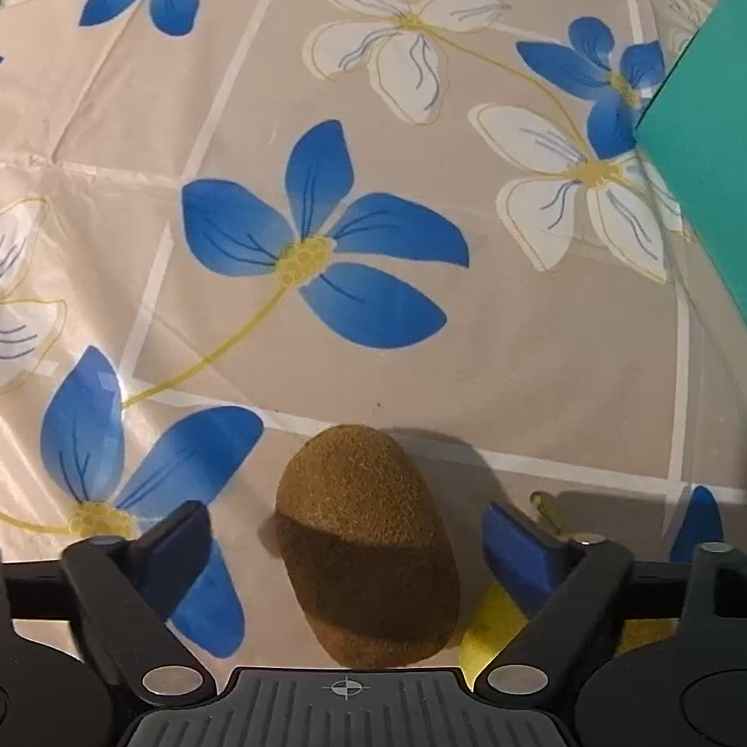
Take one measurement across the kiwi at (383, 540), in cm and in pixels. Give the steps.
Physical span ≈ 4.7 cm
Edge pixels: (288, 576), (441, 519)
Apparent span = √((441 - 288)² + (576 - 519)²) = 163 px
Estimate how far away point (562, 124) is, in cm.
23.4
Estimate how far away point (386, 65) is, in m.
0.239
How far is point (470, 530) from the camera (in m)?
0.182
